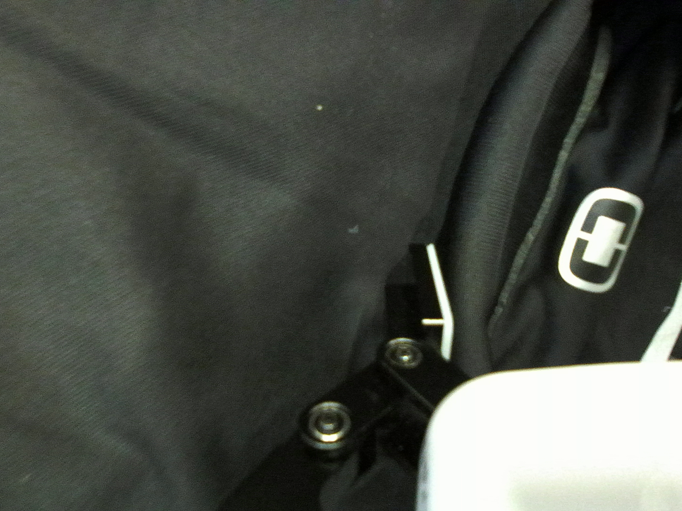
Relative to the camera, the surface at column 666, row 290 sits at a depth of twenty-seven centimetres.
In this image, the depth of the surface at column 513, row 129 is roughly sixteen centimetres.
The distance from the camera to the surface at column 300, row 171 is fifteen centimetres.
The surface at column 582, row 392 is at a depth of eight centimetres.
The surface at column 325, row 270 has a depth from the camera of sixteen centimetres.
